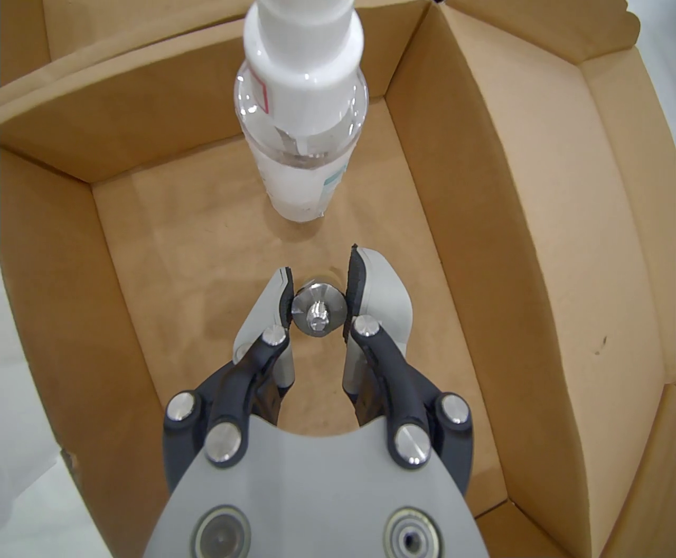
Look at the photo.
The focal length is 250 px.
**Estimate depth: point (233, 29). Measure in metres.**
About 0.099 m

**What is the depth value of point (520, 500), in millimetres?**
About 160 mm

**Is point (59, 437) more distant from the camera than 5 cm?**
Yes

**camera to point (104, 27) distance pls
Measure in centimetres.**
About 15.6 cm

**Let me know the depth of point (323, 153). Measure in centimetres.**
About 7.5 cm

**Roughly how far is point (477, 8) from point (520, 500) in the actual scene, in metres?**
About 0.305 m

